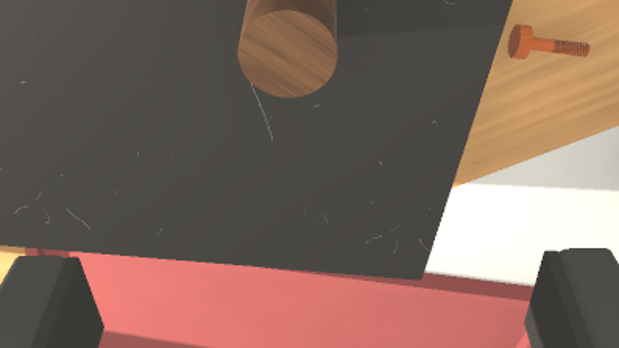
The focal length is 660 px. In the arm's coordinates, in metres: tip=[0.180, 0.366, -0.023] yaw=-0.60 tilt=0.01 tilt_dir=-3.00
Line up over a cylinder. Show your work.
Cylinder: at (289, 30)
Going straight down, the gripper lands at: (315, 77)
Gap right in the picture ≈ -0.006 m
Gap up in the picture ≈ 0.012 m
Picture right, in the arm's axes = (cos(yaw), sin(yaw)) = (cos(-0.60), sin(-0.60)) = (0.825, -0.565)
Picture up, in the arm's axes = (-sin(yaw), cos(yaw)) = (0.565, 0.825)
Move = gap right × picture right + gap up × picture up = -0.006 × (0.825, -0.565) + 0.012 × (0.565, 0.825) = (0.002, 0.013) m
Goal = tip + move = (0.180, 0.366) + (0.002, 0.013) = (0.182, 0.379) m
Length of the move = √(0.002² + 0.013²) = 0.013 m
Lined up already (within 0.02 m)? 0.013 < 0.02, so yes
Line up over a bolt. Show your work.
Bolt: at (541, 44)
Going straight down, the gripper lands at: (315, 77)
Gap right in the picture ≈ 0.078 m
Gap up in the picture ≈ -0.035 m, ignoring height (the point only appears above the landing spot because of the viewpoint)
Picture right, in the arm's axes = (cos(yaw), sin(yaw)) = (cos(-0.60), sin(-0.60)) = (0.825, -0.565)
Picture up, in the arm's axes = (-sin(yaw), cos(yaw)) = (0.565, 0.825)
Move = gap right × picture right + gap up × picture up = 0.078 × (0.825, -0.565) + (-0.035) × (0.565, 0.825) = (0.045, -0.073) m
Goal = tip + move = (0.180, 0.366) + (0.045, -0.073) = (0.225, 0.293) m
Length of the move = √(0.045² + (-0.073)²) = 0.086 m
Lined up already (within 0.02 m)? 0.086 ≥ 0.02, so no
